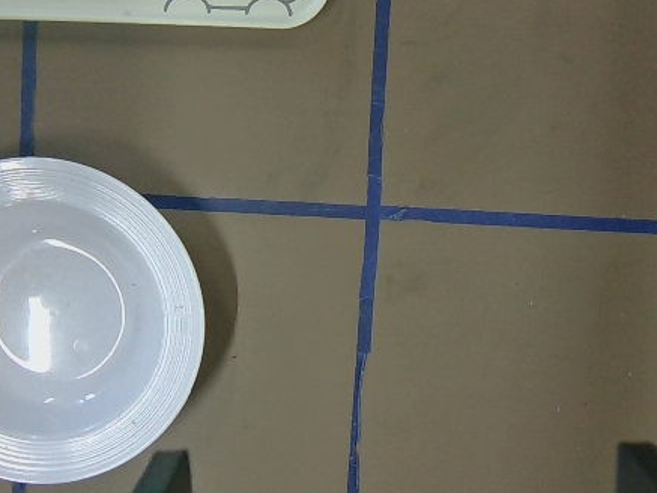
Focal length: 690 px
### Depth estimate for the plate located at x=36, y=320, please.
about 50.6cm

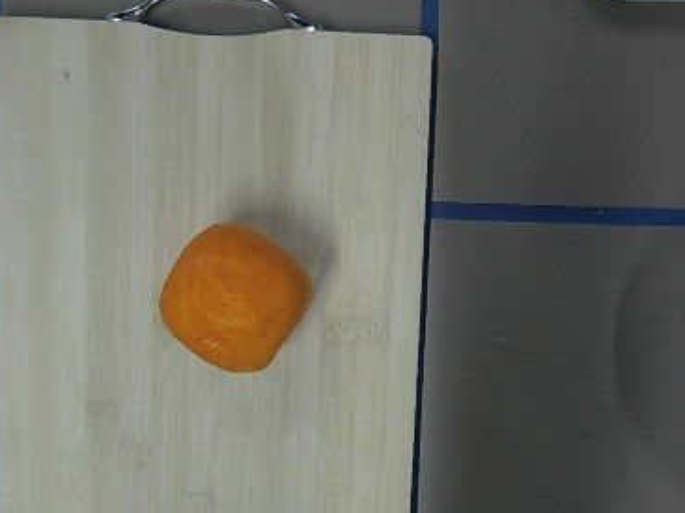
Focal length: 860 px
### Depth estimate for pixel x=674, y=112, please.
about 47.3cm

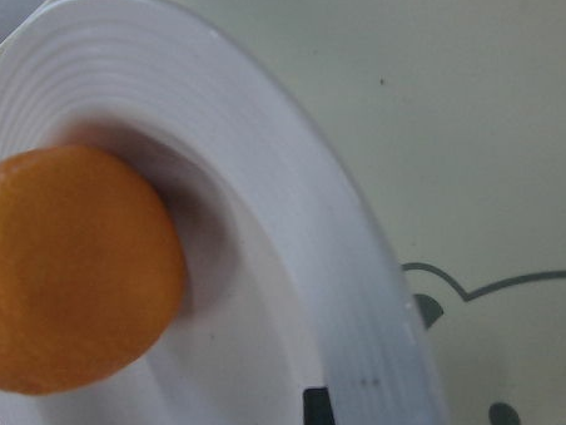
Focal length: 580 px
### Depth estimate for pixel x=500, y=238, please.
about 16.3cm

